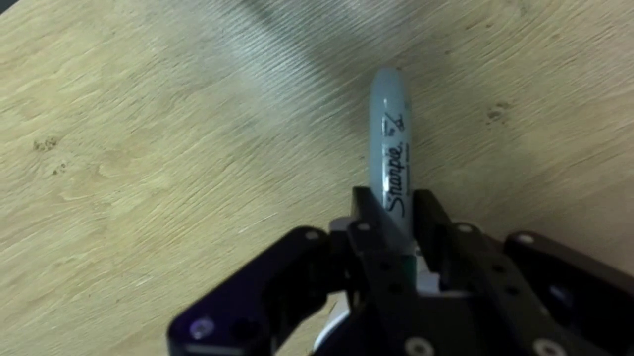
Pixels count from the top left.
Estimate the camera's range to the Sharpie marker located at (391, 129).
Approximately 16.4 cm.
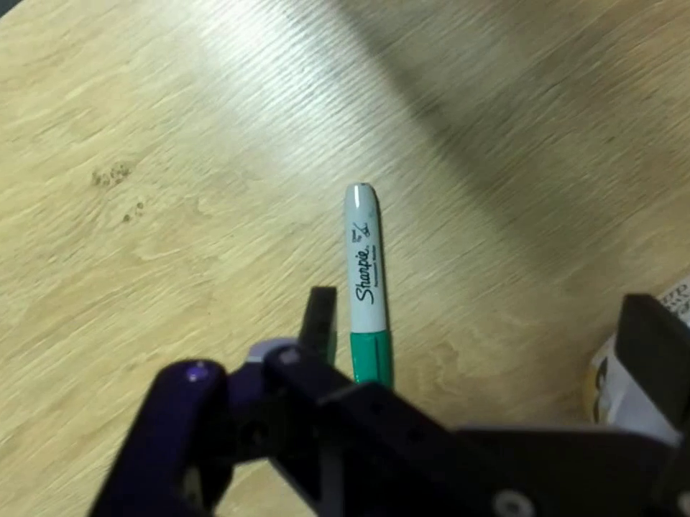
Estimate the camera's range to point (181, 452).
Approximately 8.7 cm.
